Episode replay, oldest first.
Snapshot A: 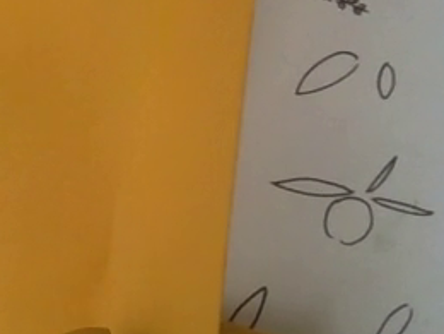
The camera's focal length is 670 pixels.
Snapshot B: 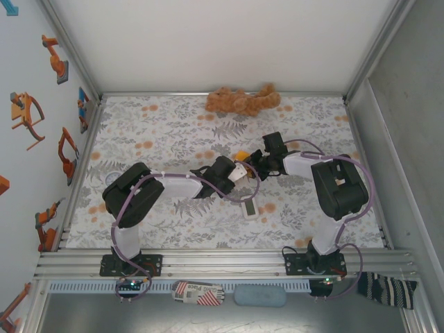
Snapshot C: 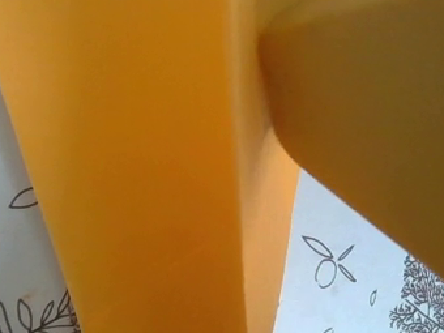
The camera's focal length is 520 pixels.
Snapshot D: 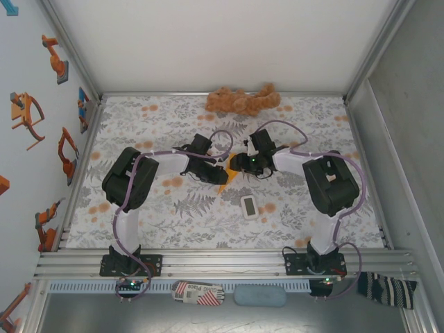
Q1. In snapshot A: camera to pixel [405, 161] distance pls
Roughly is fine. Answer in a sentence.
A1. The distance from the camera to pixel [405, 161] comes out to 10 cm.

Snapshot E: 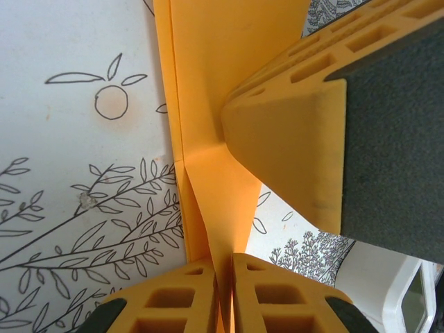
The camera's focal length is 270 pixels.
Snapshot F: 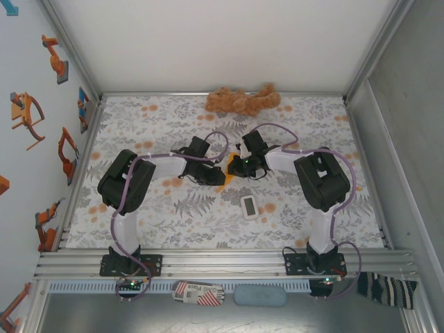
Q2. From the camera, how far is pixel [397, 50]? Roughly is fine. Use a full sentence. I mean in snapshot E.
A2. The estimated depth of pixel [397, 50] from the camera is 4 cm.

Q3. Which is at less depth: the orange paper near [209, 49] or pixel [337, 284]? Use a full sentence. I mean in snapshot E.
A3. Out of the orange paper near [209, 49] and pixel [337, 284], closest to the camera is the orange paper near [209, 49].

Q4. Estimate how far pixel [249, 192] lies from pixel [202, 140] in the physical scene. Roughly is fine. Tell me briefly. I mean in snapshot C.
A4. The distance from pixel [202, 140] to pixel [249, 192] is 1 cm.

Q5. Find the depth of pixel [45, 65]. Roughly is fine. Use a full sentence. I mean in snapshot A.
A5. The estimated depth of pixel [45, 65] from the camera is 10 cm.

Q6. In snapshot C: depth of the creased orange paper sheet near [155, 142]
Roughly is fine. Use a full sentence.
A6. From where the picture was taken, the creased orange paper sheet near [155, 142] is about 7 cm away.

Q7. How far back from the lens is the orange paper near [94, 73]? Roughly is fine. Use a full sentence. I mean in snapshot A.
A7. Relative to the camera, the orange paper near [94, 73] sits at a depth of 10 cm.

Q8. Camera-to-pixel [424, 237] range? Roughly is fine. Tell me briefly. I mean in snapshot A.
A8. The photo places pixel [424, 237] at a depth of 10 cm.

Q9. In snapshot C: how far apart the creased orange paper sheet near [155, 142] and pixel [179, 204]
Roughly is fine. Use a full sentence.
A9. The Euclidean distance from the creased orange paper sheet near [155, 142] to pixel [179, 204] measures 1 cm.

